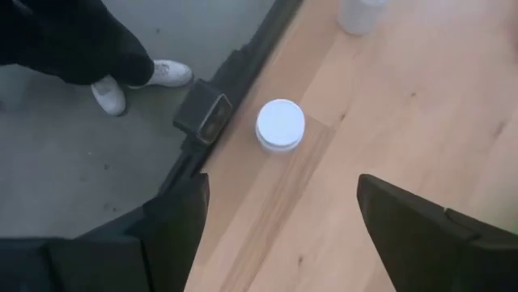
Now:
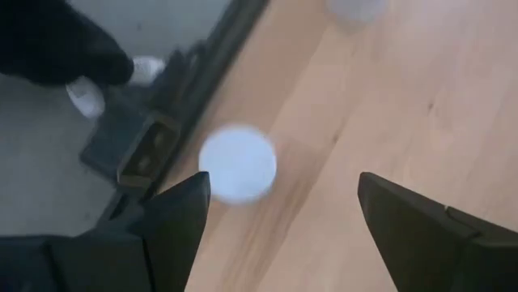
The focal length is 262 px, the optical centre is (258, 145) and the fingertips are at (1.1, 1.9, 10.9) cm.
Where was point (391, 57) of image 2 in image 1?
[385, 59]
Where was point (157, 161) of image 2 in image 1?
[217, 128]
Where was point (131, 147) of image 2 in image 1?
[208, 113]
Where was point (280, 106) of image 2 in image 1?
[302, 92]
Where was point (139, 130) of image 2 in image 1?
[214, 101]
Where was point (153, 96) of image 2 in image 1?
[219, 81]
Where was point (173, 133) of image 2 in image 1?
[228, 109]
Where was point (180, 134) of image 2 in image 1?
[230, 111]
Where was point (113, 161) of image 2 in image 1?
[195, 123]
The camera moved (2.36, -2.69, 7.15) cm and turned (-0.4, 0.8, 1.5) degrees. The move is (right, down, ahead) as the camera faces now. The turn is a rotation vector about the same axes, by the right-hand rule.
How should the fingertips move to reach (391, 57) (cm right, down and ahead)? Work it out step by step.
Same point in image 1: (385, 59)
Lens distortion: small
With the camera's turn undone = (385, 59) rotated by (0.4, -0.8, -1.5) degrees = (379, 54)
Shift in x = 379 − 391 = -12 px
Pixels from centre = 379 − 258 = 121 px
Depth = (focal length × move right − pixels from centre × move ahead) ÷ shift = (262 × 2.36 − 121 × 7.15) ÷ (-12) = (618.32 − 865.15) ÷ (-12) = -246.83 ÷ (-12) = 20.6 cm
Right of the camera = (x − centre x) × depth ÷ focal length = (391 − 258) × 20.6 ÷ 262 = 10.5 cm
Down from the camera = (y − centre y) × depth ÷ focal length = (57 − 145) × 20.6 ÷ 262 = -6.9 cm
From the fingertips = (right, down, depth) − fingertips = (10.5, -6.9, 20.6) − (1.1, 1.9, 10.9) = (9.4, -8.8, 9.7) cm
Between the fingers? no
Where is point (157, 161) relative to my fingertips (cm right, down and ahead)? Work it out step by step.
Same point in image 1: (217, 128)
Lens distortion: small
With the camera's turn undone = (217, 128) rotated by (0.4, -0.8, -1.5) degrees = (213, 127)
Shift in x = 213 − 157 = 56 px
Pixels from centre = 213 − 258 = -45 px
Depth = (focal length × move right − pixels from centre × move ahead) ÷ shift = (262 × 2.36 − (-45) × 7.15) ÷ 56 = (618.32 − (-321.75)) ÷ 56 = 940.07 ÷ 56 = 16.8 cm
Right of the camera = (x − centre x) × depth ÷ focal length = (157 − 258) × 16.8 ÷ 262 = -6.5 cm
Down from the camera = (y − centre y) × depth ÷ focal length = (161 − 145) × 16.8 ÷ 262 = 1.0 cm
From the fingertips = (right, down, depth) − fingertips = (-6.5, 1.0, 16.8) − (1.1, 1.9, 10.9) = (-7.6, -0.9, 5.9) cm
Between the fingers? no
